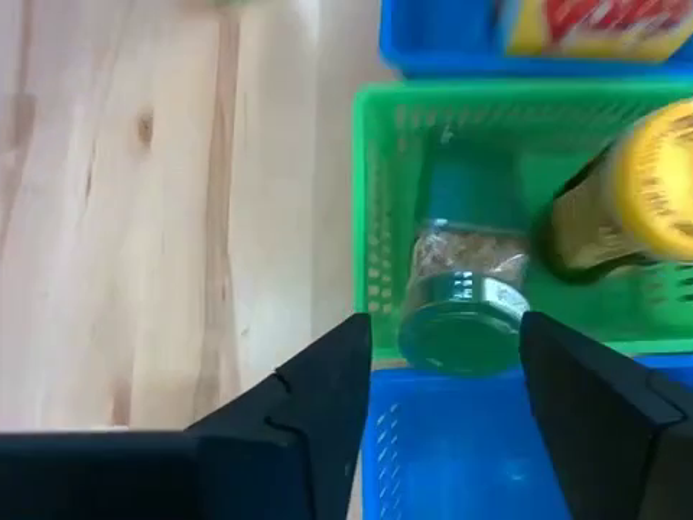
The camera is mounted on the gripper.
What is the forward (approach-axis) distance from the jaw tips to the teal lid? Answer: 4.0 centimeters more.
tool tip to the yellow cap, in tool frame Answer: I'd say 6.3 centimeters right, 2.5 centimeters up and 3.7 centimeters forward.
